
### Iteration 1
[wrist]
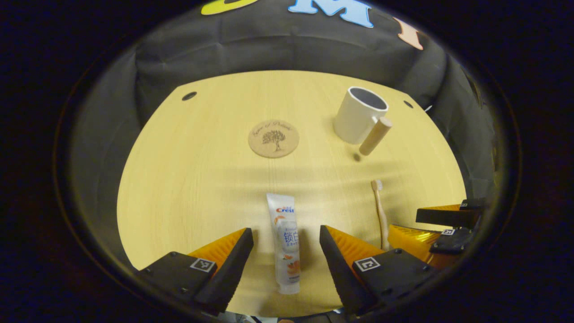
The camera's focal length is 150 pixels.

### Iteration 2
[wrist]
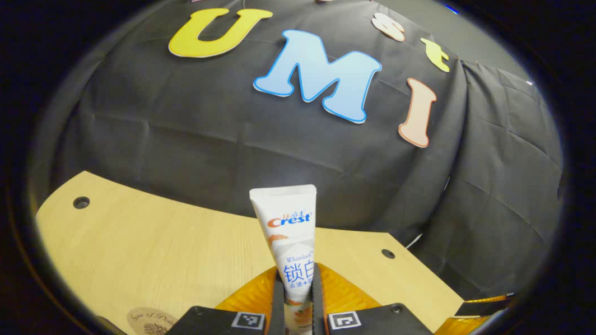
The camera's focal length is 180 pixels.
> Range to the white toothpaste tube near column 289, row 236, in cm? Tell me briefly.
Roughly 8.4 centimetres from the viewpoint.
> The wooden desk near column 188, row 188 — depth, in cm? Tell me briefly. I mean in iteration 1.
Somewhere near 22.2 centimetres.
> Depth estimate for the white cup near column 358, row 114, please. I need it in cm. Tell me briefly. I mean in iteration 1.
The depth is 22.4 centimetres.
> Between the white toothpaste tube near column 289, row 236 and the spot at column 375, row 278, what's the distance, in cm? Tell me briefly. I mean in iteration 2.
Roughly 47.0 centimetres in a straight line.
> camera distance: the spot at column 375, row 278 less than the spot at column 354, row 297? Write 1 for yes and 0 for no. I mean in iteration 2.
0
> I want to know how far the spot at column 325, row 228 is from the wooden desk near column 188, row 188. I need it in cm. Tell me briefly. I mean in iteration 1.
approx 24.5 centimetres
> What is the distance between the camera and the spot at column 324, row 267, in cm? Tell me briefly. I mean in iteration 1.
The camera is 16.3 centimetres from the spot at column 324, row 267.
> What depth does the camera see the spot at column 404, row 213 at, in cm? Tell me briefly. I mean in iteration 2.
Close to 75.9 centimetres.
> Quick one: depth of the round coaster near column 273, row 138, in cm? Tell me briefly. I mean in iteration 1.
I'd estimate 28.7 centimetres.
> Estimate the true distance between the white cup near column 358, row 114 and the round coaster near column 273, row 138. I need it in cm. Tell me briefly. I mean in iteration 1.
Best guess: 17.6 centimetres.
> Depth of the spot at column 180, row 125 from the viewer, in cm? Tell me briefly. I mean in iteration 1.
The depth is 32.1 centimetres.
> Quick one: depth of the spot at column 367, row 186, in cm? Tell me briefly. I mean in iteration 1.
Close to 24.2 centimetres.
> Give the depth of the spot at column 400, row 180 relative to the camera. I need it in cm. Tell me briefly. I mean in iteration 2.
It's roughly 71.0 centimetres from the lens.
